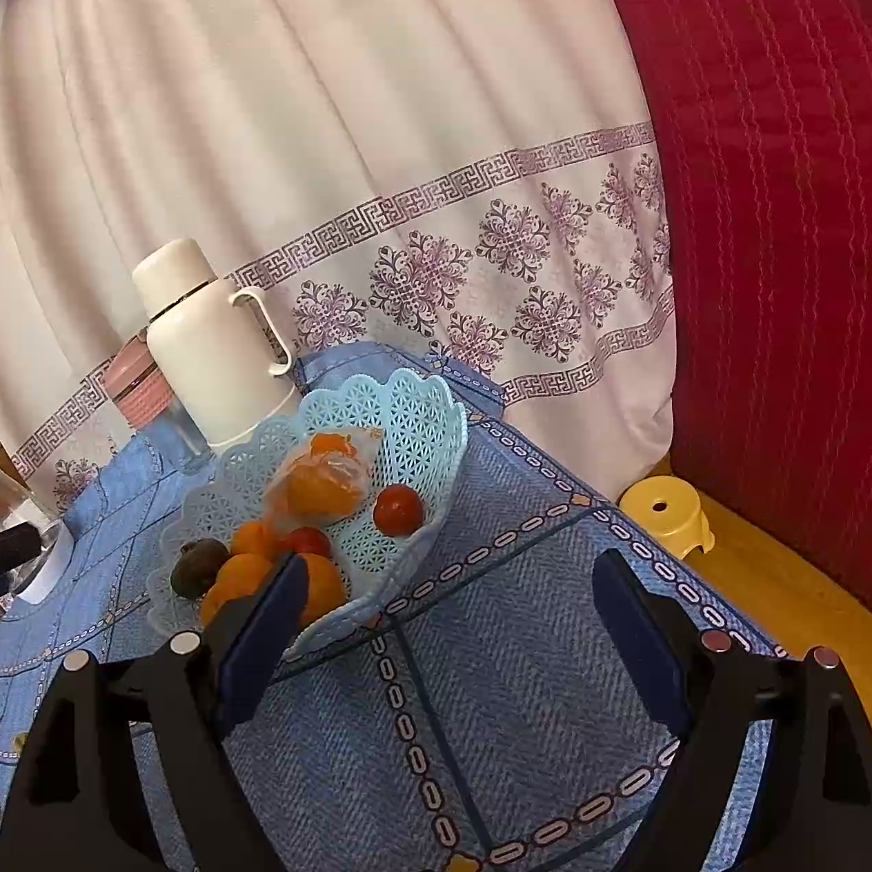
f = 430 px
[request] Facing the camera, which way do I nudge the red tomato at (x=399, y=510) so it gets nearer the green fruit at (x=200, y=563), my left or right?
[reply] right
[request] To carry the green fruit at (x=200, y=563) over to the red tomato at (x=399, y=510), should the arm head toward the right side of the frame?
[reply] yes
